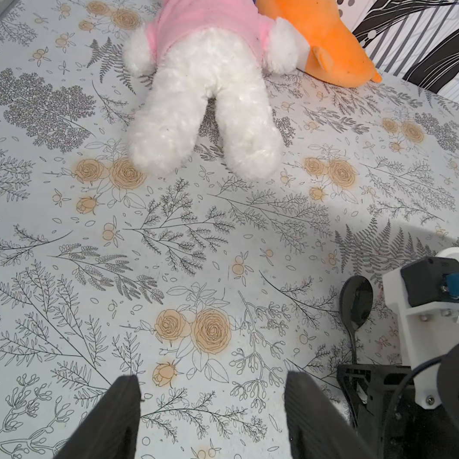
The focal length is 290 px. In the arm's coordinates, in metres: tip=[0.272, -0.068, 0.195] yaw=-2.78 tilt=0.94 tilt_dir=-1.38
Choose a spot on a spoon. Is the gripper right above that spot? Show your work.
Spoon: at (355, 303)
Spot straight below the gripper: (161, 375)
Offset right in the image ≈ 0.195 m
Offset up in the image ≈ 0.062 m
Image right, in the arm's axes = (cos(yaw), sin(yaw)) = (cos(-2.78), sin(-2.78)) = (-0.935, -0.354)
Image up, in the arm's axes = (-sin(yaw), cos(yaw)) = (0.354, -0.935)
Move = offset right · image right + offset up · image up = 0.195 · (-0.935, -0.354) + 0.062 · (0.354, -0.935) = (-0.160, -0.127) m
Target = tip + move = (0.272, -0.068) + (-0.160, -0.127) = (0.112, -0.195) m
Length of the move = √((-0.160)² + (-0.127)²) = 0.204 m
Lined up (within 0.02 m)? 0.204 ≥ 0.02, so no
